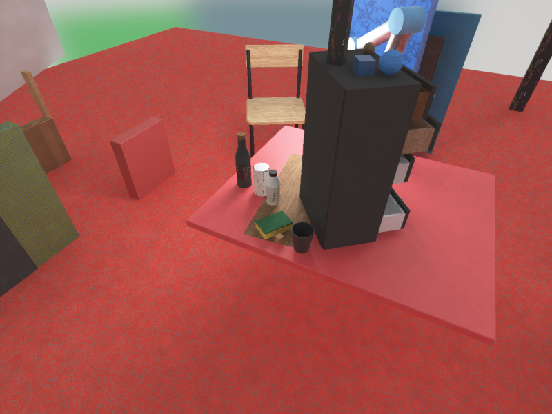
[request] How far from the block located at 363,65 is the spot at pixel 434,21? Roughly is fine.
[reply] 7 feet
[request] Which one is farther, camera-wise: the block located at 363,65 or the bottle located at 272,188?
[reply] The bottle
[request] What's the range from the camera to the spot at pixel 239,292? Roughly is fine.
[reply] 6 feet
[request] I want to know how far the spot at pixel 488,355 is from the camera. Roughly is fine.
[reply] 5 feet
